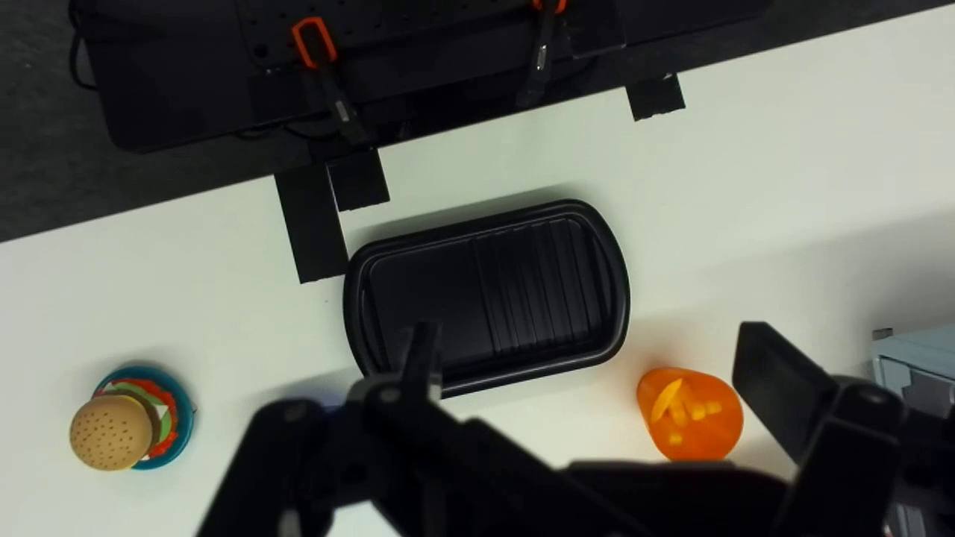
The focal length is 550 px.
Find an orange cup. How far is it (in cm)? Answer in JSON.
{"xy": [691, 409], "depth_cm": 49.0}
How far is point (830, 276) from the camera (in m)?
0.529
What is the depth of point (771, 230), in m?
0.526
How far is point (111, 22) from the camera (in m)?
0.477
